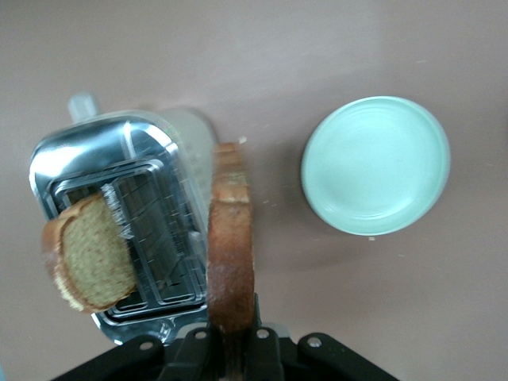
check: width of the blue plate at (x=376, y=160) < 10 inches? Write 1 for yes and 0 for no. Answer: 1
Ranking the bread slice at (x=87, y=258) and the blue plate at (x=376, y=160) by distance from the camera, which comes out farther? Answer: the blue plate
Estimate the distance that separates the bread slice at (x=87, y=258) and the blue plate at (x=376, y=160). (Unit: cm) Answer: ~38.3 centimeters
